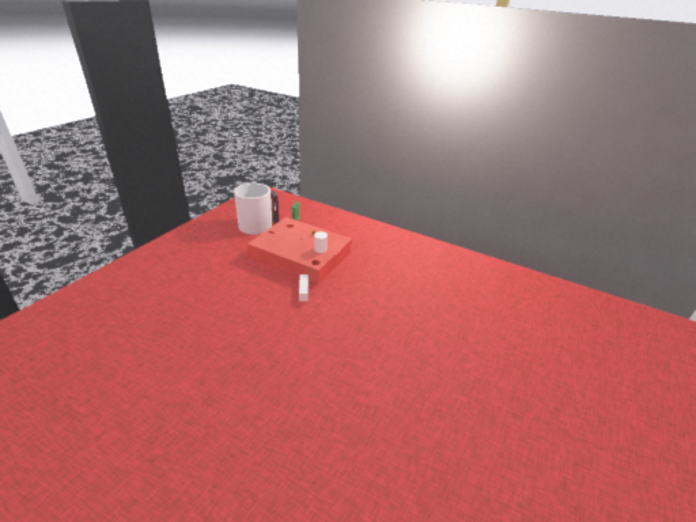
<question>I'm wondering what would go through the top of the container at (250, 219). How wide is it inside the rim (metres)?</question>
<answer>About 0.086 meters.</answer>
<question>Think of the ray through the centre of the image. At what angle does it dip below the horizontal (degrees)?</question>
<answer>About 35 deg.</answer>
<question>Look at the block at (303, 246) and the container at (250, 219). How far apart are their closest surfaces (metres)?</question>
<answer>About 0.037 meters.</answer>
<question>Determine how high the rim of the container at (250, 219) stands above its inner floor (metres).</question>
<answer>About 0.105 meters.</answer>
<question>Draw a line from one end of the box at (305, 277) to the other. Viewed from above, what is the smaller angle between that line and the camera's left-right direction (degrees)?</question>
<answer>About 86 deg.</answer>
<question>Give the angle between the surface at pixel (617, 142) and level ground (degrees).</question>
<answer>About 90 deg.</answer>
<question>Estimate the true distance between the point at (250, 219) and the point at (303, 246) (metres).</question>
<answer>About 0.186 meters.</answer>
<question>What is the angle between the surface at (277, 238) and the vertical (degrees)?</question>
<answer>About 89 deg.</answer>
